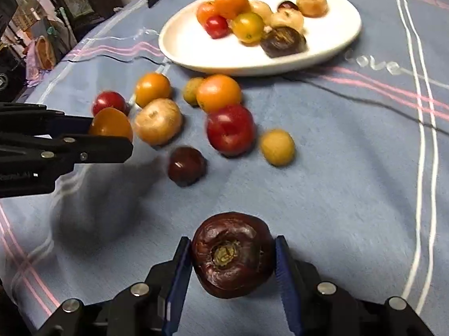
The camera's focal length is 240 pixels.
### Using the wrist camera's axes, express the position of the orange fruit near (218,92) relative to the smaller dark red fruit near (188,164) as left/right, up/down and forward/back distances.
2.1 cm to the right, 6.4 cm up, 1.8 cm forward.

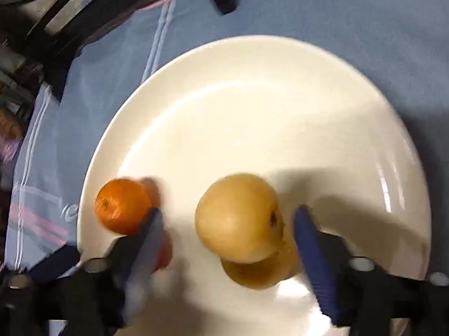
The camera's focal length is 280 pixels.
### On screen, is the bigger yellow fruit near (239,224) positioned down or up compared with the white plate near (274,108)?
Down.

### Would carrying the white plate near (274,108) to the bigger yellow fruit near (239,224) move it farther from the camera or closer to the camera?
Closer.

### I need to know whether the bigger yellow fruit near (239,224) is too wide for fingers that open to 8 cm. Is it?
No.

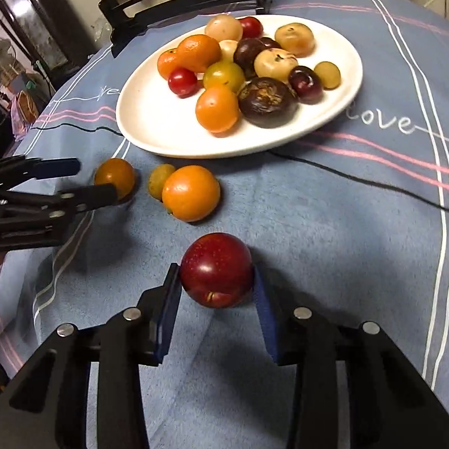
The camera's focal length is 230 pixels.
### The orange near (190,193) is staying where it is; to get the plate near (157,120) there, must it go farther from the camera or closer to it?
Closer.

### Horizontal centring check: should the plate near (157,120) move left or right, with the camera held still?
Right.

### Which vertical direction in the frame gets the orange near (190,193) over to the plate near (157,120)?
Up.

